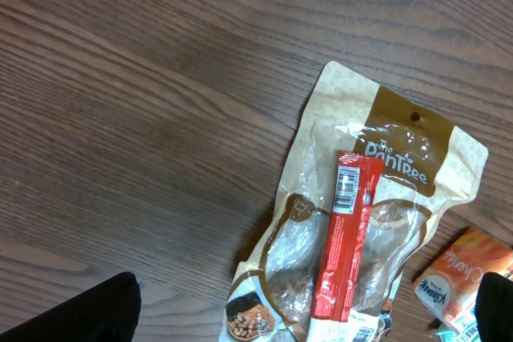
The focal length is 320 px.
Own-frame vertical fingertip shift toward the red stick pack: down
lateral and vertical TCP move to the beige-and-brown Pantree snack bag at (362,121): right 43 millimetres, up 7 millimetres
lateral move to align with the red stick pack: right 24 millimetres
